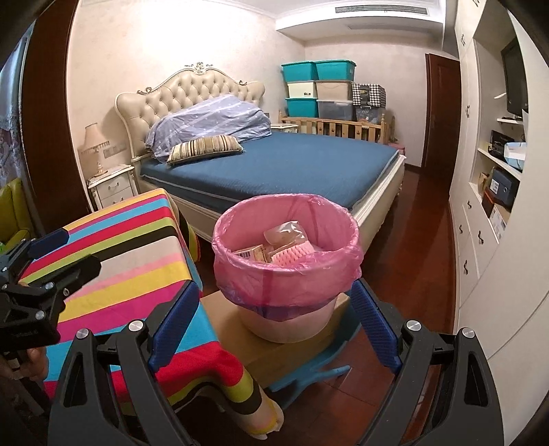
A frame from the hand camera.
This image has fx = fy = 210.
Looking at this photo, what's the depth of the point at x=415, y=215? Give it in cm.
173.9 cm
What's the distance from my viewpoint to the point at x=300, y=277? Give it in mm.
238 mm
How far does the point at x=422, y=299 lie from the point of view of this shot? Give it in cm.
94.8 cm
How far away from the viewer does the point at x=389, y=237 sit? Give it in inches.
58.2 in
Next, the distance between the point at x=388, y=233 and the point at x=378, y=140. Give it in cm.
166.7 cm
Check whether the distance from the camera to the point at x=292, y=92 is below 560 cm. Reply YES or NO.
YES
